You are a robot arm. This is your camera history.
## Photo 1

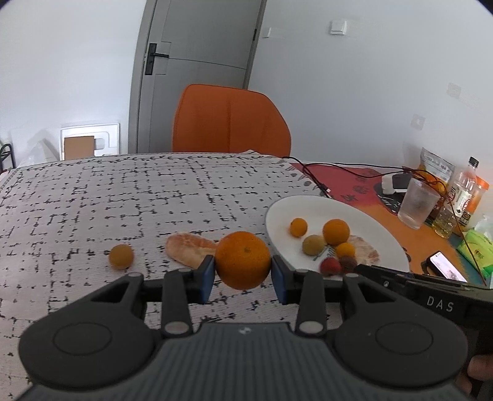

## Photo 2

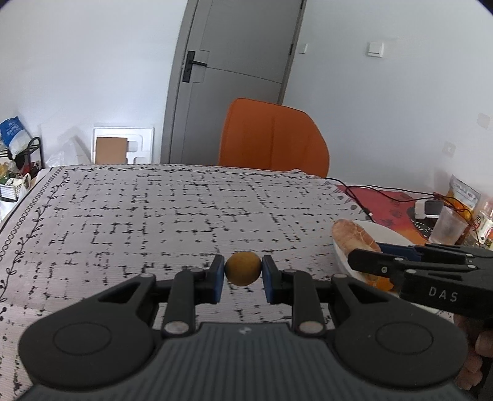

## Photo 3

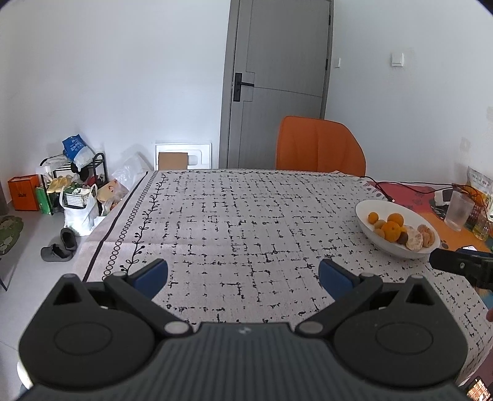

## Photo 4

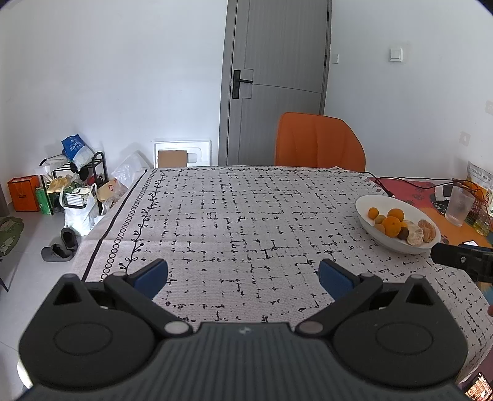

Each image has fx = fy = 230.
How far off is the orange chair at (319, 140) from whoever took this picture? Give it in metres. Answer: 0.977 m
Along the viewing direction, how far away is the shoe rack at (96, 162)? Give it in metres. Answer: 1.559 m
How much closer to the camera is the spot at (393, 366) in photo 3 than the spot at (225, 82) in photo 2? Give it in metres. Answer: 1.448 m
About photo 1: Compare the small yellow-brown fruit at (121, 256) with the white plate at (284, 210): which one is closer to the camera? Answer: The small yellow-brown fruit
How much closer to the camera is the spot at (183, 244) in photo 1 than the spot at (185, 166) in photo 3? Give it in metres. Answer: 1.552 m
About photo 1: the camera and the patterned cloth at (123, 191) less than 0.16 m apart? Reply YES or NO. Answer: NO
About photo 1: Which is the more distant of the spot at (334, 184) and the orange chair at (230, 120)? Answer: The orange chair at (230, 120)
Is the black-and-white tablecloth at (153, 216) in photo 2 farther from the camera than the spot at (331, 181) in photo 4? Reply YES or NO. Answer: NO
